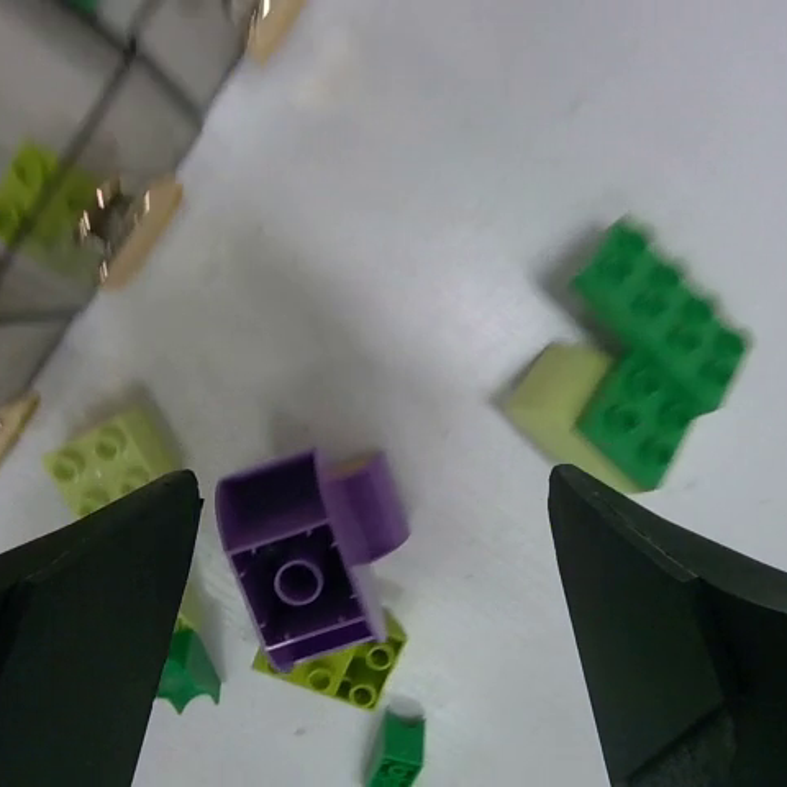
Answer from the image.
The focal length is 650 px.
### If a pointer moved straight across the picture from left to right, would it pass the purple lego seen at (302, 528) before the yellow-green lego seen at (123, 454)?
no

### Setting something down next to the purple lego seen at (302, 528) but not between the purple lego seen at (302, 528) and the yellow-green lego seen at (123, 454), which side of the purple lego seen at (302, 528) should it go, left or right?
right

